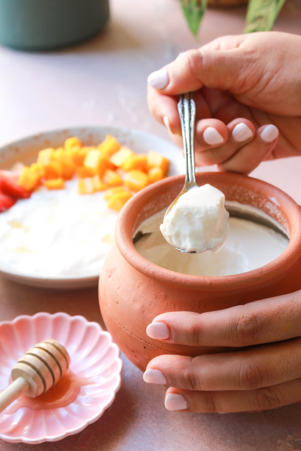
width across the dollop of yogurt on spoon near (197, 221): 0.037 m
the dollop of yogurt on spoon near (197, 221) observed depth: 0.339 m
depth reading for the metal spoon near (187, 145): 0.386 m
